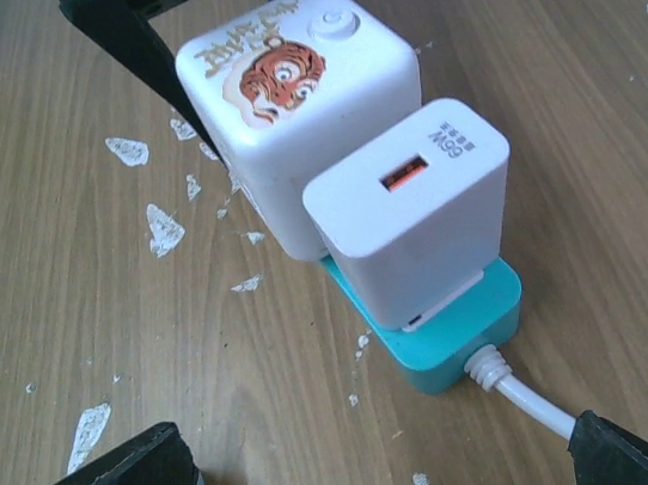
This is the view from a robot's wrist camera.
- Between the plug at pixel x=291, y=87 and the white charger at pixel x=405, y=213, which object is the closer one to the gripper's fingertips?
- the white charger
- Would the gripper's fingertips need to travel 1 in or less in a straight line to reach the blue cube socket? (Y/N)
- N
